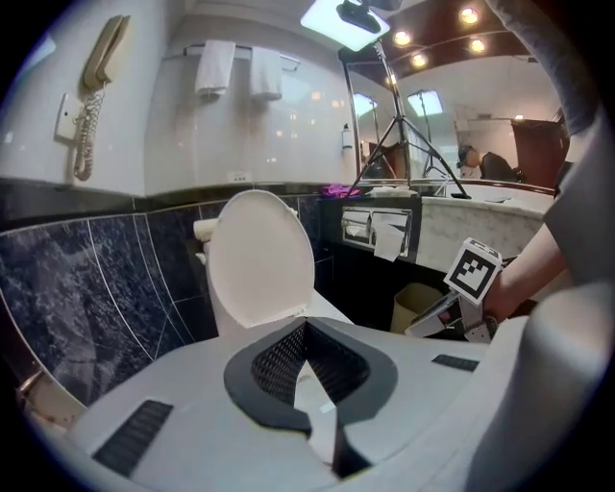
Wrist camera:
**Question:** Let me know the depth of pixel (175,200). (in m) Leave out the unit.
**Answer:** 0.45

**Question:** Determine the distance from pixel (287,166) to pixel (283,109). (in m) Leave out the unit.
**Answer:** 0.32

**Question:** How far off is pixel (287,166) from whoever took this picture (m)? Leave out the unit.
**Answer:** 0.67

**Question:** I want to know how far pixel (282,129) is from the camera. (in m) Leave out the unit.
**Answer:** 0.61

**Question:** Could you figure out which of pixel (171,247) and pixel (283,109) is farther away?
**Answer:** pixel (283,109)

